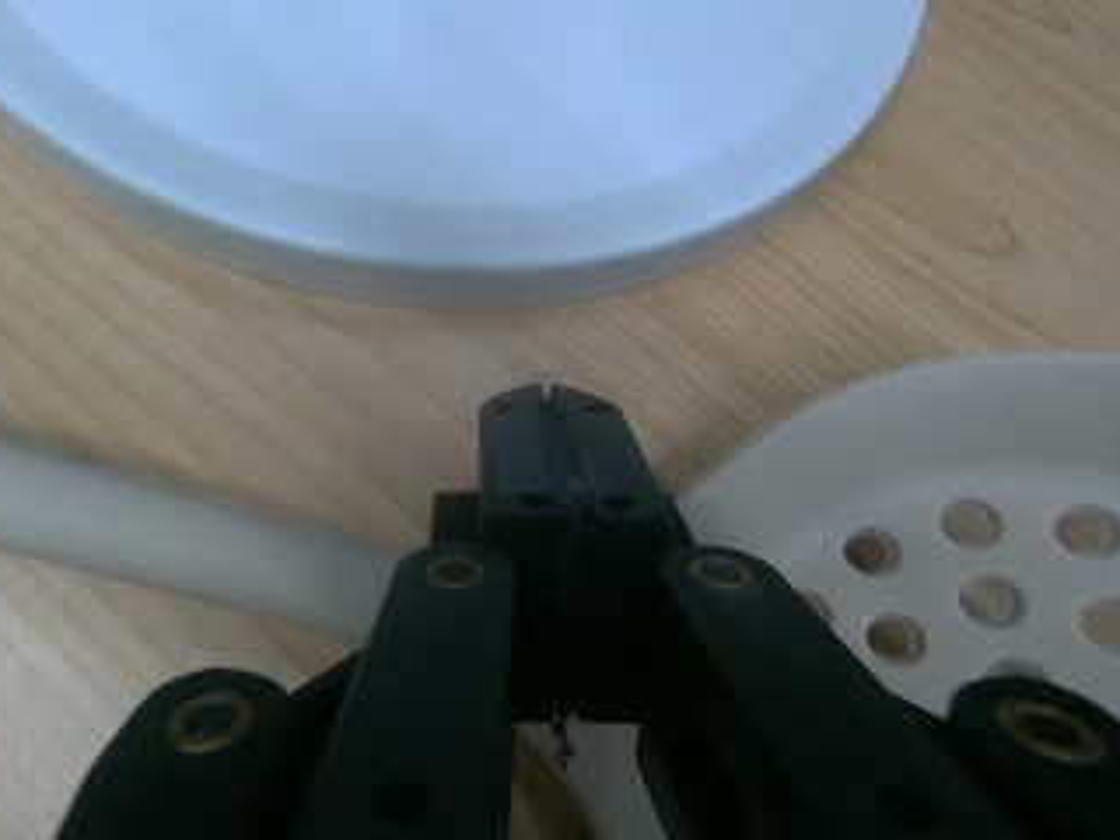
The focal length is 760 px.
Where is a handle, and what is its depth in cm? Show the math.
Pixel: (47, 502)
Endpoints: (37, 553), (63, 455)
Size in pixels = sqrt((63 - 37)^2 + (553 - 455)^2) = 101 px
True size: about 1.4 cm
Distance = focal length * true size / size in pixels = 760 * 1.4 / 101 = 10.5 cm
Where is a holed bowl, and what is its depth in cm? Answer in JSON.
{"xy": [992, 509], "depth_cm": 12.9}
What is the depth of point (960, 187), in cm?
15.3
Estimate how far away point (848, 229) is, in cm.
14.6
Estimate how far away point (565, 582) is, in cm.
7.8
